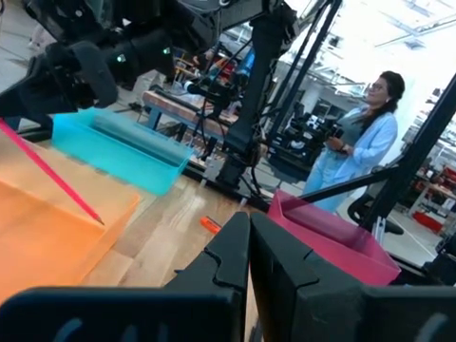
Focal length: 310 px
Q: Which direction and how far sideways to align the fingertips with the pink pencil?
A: 23.2 cm to the left.
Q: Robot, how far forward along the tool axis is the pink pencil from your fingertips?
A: 20.0 cm.
